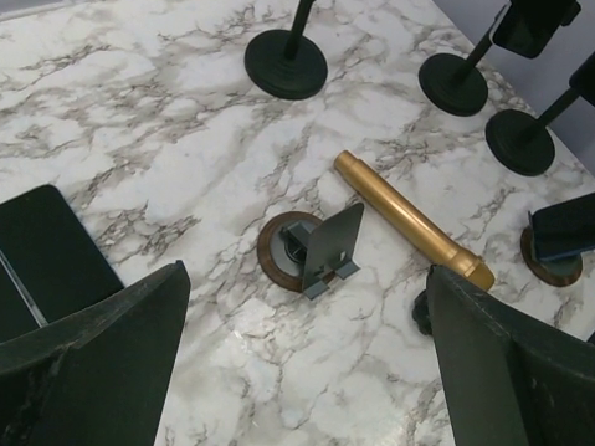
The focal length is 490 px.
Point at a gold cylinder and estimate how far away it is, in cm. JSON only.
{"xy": [389, 203], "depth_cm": 57.2}
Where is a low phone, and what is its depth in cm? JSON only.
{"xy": [57, 262], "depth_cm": 44.9}
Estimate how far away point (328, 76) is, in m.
0.673
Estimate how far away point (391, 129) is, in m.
0.665
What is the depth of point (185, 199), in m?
0.526
